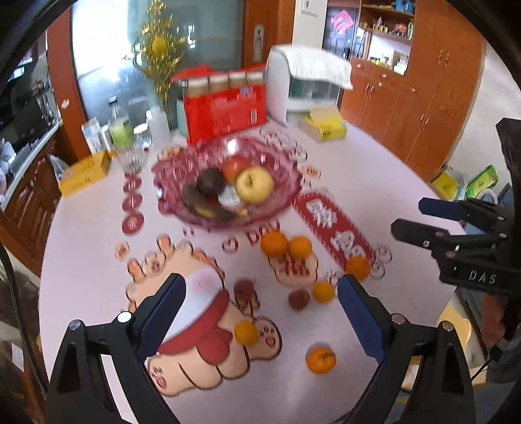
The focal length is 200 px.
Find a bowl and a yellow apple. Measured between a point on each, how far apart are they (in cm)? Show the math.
Bowl: pixel (179, 171), depth ≈ 39.3 cm
Yellow apple: pixel (254, 183), depth ≈ 35.7 cm
Offset in the image plane ≈ 16.3 cm
Depth offset = 39.3 - 35.7 = 3.6 cm
Straight-line distance = sqrt(offset in the image plane^2 + depth offset^2) = sqrt(16.3^2 + 3.6^2) = 16.7 cm
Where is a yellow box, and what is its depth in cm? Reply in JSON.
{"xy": [94, 173], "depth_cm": 42.8}
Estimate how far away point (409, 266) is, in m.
0.322
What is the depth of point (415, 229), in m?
0.116
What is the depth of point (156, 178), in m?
0.450
